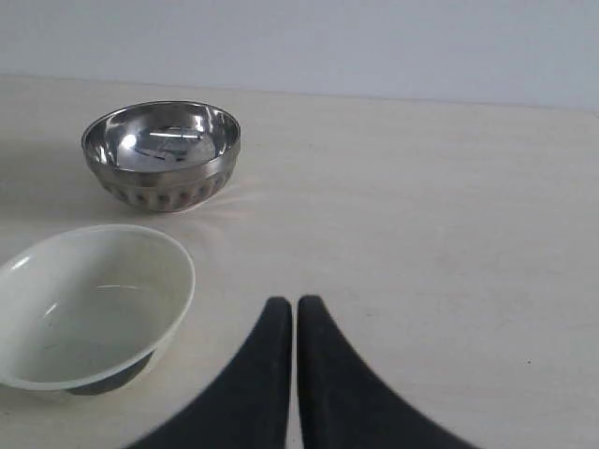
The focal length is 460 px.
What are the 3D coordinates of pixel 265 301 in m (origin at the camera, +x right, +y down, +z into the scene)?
(-0.024, 0.072, 0.343)

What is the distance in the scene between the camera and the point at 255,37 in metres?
0.624

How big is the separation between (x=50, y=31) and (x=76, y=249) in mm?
464

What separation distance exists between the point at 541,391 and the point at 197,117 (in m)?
0.365

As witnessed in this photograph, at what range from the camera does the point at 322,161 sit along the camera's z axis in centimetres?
51.1

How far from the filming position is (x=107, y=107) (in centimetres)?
60.2

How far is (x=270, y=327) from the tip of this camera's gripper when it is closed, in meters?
0.025

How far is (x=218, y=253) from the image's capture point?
384 mm

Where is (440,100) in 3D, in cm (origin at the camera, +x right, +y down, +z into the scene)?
(20.2, -14.9, 65.9)

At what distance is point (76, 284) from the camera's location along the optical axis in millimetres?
341

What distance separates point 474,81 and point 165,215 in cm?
46.0

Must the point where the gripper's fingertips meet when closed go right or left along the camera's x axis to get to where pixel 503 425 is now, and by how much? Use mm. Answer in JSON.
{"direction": "right", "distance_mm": 120}

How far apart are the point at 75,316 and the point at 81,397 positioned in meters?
0.066

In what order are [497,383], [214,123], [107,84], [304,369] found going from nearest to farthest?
1. [304,369]
2. [497,383]
3. [214,123]
4. [107,84]

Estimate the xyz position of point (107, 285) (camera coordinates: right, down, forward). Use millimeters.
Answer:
(-143, 60, 349)

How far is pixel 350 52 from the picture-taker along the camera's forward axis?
627 mm

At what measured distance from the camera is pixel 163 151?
17.91 inches

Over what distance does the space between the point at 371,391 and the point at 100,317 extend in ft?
0.972

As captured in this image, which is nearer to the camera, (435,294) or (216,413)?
(216,413)

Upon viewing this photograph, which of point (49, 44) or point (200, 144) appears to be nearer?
point (200, 144)

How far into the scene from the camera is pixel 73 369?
292 millimetres

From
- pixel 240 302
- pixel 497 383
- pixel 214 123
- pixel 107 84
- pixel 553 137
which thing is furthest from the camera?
pixel 107 84

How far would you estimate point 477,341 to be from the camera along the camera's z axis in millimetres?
319

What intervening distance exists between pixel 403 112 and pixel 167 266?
0.418m

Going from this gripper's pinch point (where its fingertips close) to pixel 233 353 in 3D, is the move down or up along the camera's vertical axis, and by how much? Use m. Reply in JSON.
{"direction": "down", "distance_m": 0.066}

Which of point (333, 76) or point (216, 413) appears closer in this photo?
point (216, 413)

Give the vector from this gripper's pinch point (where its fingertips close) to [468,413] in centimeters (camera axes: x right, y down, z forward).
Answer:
(10.2, 9.2, 15.6)
